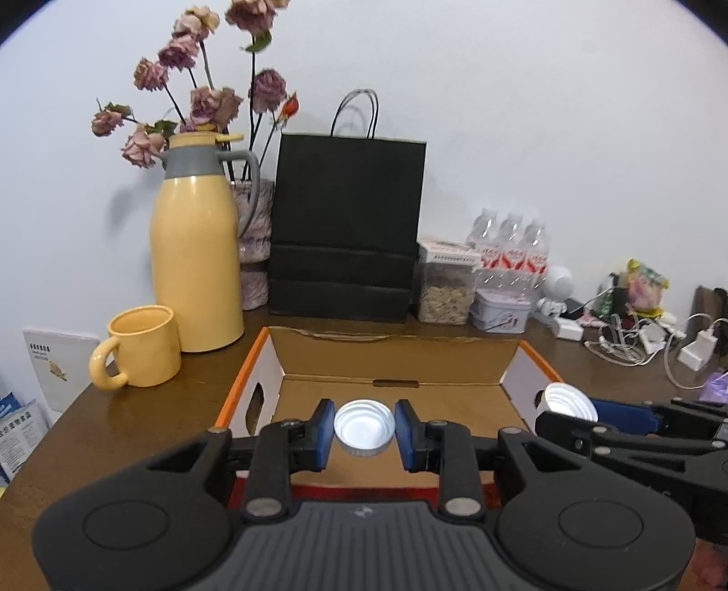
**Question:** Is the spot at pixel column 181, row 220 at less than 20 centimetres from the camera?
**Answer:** no

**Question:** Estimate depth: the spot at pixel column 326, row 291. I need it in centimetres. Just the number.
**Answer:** 59.2

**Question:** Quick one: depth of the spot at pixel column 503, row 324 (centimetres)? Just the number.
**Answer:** 60.6

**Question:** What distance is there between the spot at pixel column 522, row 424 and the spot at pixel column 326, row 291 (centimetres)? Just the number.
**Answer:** 38.9

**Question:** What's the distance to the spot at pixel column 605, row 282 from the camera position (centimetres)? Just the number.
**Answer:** 71.3

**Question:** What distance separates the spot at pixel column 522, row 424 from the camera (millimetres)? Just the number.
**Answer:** 357

